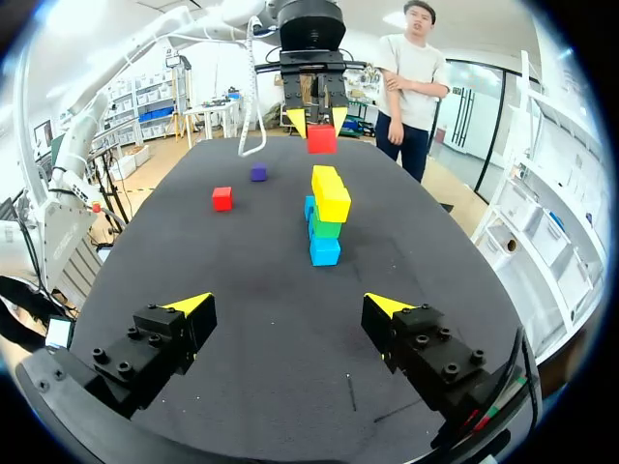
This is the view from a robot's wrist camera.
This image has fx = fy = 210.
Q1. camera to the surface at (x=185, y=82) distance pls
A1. 9.8 feet.

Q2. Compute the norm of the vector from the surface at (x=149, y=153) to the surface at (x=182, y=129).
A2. 4.0 feet.

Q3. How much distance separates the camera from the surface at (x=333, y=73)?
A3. 0.6 feet.

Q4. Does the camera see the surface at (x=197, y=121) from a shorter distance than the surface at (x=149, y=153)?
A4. No.

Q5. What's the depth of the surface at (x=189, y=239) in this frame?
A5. 0.9 feet.

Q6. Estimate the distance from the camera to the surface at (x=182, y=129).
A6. 11.4 feet.

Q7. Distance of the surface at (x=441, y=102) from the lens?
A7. 9.6 feet.

